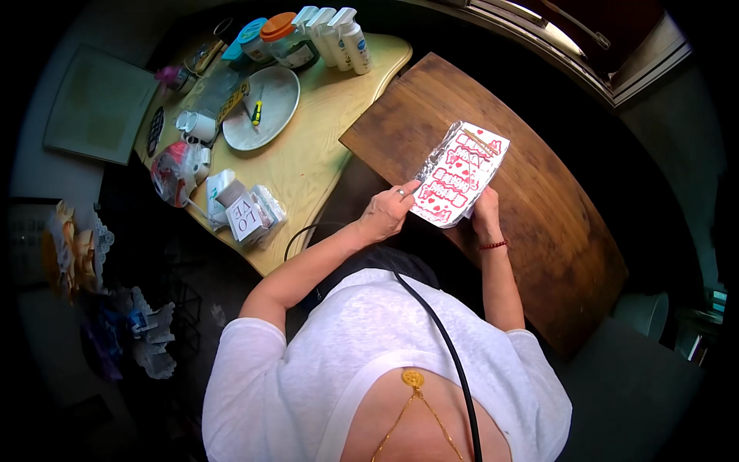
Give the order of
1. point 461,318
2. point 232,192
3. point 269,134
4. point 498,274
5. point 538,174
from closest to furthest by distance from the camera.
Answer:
1. point 461,318
2. point 498,274
3. point 538,174
4. point 232,192
5. point 269,134

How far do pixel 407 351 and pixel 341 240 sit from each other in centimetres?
23.3

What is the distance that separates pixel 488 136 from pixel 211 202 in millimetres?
783

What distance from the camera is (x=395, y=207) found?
397mm

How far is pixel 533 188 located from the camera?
17.34 inches

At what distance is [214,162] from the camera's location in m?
0.705

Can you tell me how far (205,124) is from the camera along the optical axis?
0.654 metres

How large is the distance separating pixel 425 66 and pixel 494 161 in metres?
0.293

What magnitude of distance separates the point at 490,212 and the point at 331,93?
556 mm

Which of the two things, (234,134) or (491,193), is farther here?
(234,134)

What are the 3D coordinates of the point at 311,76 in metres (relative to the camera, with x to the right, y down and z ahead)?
(-0.194, -0.494, 0.636)

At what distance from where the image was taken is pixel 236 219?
0.572 meters

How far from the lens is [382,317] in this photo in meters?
0.239

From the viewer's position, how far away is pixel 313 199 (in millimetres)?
635

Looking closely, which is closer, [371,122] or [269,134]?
[371,122]

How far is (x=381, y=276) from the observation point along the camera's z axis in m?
0.375

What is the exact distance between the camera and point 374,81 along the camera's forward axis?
0.604 m

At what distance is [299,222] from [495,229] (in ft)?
1.633

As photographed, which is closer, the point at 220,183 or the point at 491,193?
the point at 491,193

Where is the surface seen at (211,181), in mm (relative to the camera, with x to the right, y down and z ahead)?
(-515, -151, 625)

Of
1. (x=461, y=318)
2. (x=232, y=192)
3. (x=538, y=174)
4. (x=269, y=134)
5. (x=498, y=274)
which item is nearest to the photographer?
(x=461, y=318)

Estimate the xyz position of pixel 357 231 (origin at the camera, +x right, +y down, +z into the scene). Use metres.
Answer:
(-0.025, 0.005, 0.408)

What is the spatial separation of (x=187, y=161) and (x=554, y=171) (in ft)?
3.563
